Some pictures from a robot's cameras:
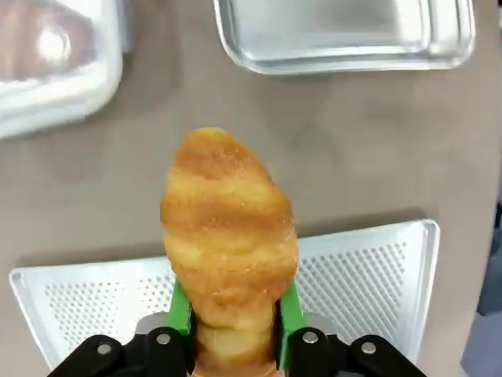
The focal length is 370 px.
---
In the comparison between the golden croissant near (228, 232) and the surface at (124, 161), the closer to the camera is the golden croissant near (228, 232).
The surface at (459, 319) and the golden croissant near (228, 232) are 386mm apart.
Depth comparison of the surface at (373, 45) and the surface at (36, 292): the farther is the surface at (36, 292).
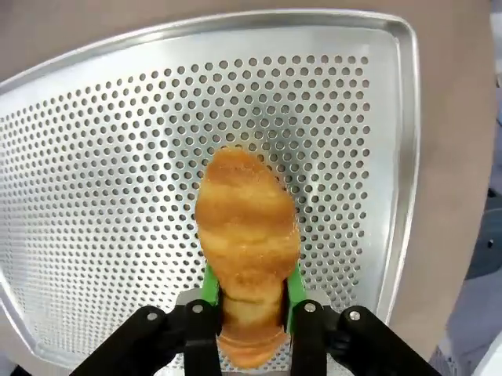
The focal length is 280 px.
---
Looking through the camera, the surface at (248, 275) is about 113mm away.
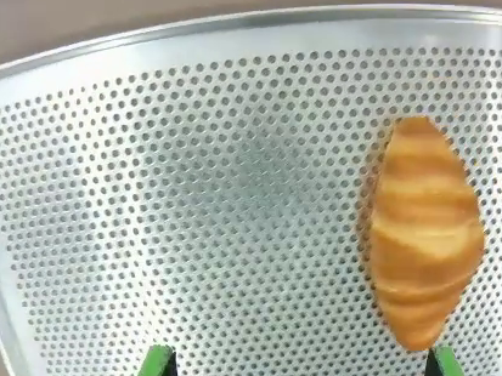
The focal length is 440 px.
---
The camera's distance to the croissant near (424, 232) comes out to 216mm.
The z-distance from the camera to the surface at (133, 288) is 275mm.
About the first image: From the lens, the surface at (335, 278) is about 332mm away.
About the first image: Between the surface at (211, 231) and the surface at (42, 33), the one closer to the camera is the surface at (211, 231).
